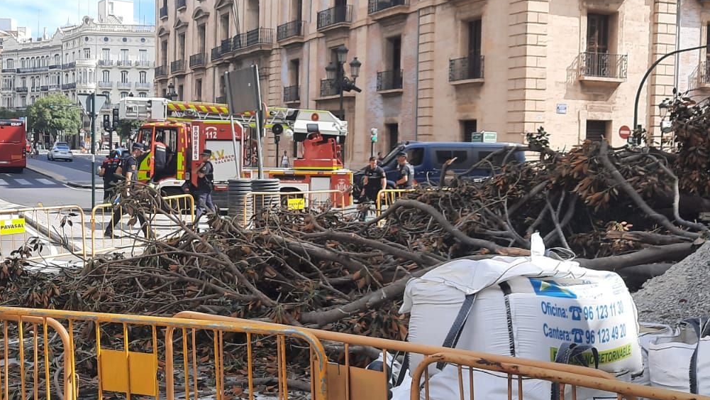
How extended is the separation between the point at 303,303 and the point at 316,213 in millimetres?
2482

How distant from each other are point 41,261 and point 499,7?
18.3 meters

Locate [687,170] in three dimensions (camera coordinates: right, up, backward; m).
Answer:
(3.15, 0.28, -7.44)

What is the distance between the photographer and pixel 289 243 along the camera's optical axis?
641cm

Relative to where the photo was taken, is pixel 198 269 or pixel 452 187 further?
pixel 452 187

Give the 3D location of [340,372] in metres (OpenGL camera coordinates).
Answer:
(-0.07, -0.71, -3.09)

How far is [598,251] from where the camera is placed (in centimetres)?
711

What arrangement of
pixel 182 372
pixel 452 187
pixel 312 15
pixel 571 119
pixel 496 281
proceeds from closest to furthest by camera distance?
pixel 496 281 → pixel 182 372 → pixel 452 187 → pixel 571 119 → pixel 312 15

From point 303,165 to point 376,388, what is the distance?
1682 centimetres

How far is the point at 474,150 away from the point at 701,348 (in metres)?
14.5

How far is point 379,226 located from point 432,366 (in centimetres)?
503

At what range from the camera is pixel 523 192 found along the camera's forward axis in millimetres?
7965

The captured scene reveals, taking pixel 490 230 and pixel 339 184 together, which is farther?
pixel 339 184

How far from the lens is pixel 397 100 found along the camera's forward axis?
2896cm

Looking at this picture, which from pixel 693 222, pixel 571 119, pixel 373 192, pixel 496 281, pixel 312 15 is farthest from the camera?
pixel 312 15

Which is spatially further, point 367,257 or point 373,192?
point 373,192

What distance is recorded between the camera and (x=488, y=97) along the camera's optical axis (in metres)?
24.8

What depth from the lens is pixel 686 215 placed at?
25.3ft

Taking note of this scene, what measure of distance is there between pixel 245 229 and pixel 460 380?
471cm

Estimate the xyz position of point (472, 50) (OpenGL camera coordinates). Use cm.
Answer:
(401, 514, -2599)

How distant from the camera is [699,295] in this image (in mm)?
4979

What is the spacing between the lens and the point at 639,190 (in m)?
7.45

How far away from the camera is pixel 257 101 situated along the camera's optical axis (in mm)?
9833
